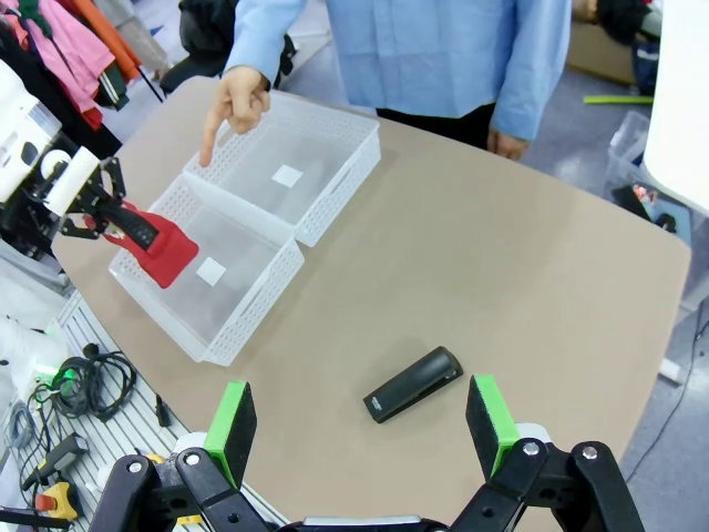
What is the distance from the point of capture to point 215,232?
2.173 ft

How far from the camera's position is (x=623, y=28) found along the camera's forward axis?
1.390 metres

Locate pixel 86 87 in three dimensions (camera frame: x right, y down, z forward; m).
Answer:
(-1.225, -0.857, 1.406)

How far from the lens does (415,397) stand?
454 millimetres

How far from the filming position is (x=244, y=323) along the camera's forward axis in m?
0.524

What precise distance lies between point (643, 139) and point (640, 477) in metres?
1.457

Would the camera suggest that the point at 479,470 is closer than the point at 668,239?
Yes

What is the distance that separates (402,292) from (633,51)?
6.545 ft

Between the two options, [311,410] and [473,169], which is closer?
[311,410]

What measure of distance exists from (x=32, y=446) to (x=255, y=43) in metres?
1.063

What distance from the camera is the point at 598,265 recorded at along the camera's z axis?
18.61 inches

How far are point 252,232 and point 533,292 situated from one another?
43.6 cm

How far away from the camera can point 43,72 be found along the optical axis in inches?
48.30

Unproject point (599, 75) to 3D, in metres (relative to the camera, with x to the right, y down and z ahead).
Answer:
(1.376, -1.119, 1.776)

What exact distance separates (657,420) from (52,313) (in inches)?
107.84

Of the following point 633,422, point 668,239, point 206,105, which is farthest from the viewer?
point 206,105

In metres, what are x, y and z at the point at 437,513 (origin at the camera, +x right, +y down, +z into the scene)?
(0.094, 0.274, 0.400)

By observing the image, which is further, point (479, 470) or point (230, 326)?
point (230, 326)

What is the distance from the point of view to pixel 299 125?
2.310 feet

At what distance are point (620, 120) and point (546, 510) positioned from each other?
1992 mm

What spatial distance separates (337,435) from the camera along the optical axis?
18.53 inches

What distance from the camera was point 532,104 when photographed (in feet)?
1.770

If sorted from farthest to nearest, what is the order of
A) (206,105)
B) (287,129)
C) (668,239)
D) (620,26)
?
(620,26) > (206,105) > (287,129) > (668,239)
